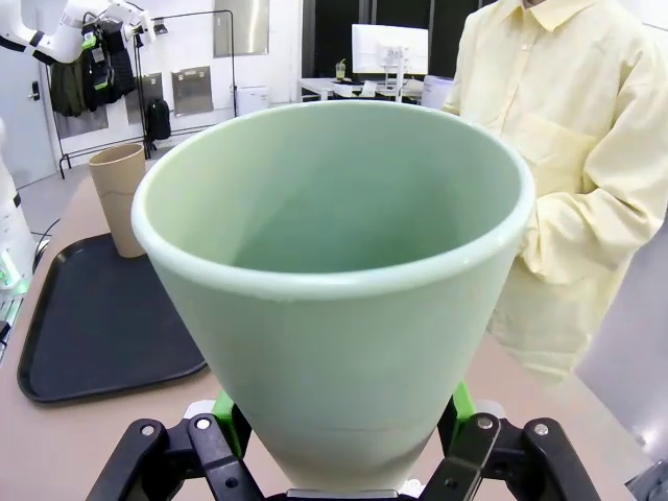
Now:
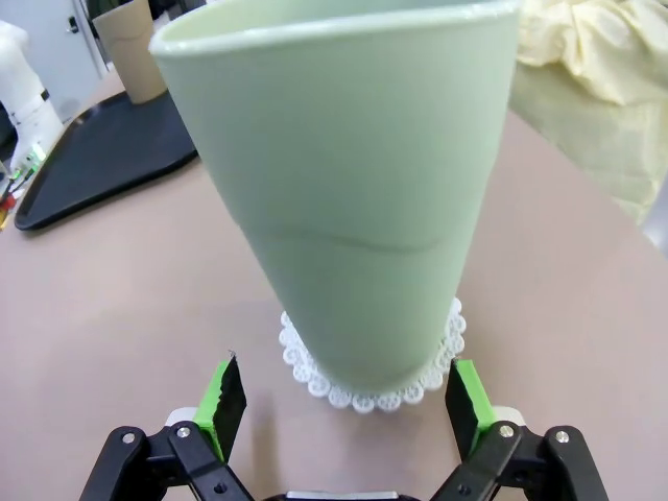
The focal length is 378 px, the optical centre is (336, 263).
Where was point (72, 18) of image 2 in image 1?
[35, 83]
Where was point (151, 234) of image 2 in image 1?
hidden
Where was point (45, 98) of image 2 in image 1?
[17, 203]
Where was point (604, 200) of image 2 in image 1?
[551, 406]
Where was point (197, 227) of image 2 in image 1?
hidden
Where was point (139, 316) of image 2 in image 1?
out of view
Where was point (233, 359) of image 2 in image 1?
out of view
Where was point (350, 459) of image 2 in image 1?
out of view
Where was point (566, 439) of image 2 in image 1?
on the gripper
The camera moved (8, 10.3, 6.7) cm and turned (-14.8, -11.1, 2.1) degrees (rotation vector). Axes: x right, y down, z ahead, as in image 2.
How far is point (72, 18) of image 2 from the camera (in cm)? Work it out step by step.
Same point in image 1: (35, 83)
Lens distortion: too large to triangulate
Depth by eye ≈ 259.7 cm
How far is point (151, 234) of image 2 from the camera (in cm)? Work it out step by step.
Same point in image 1: hidden, so can't triangulate
Depth by eye ≈ 27.1 cm
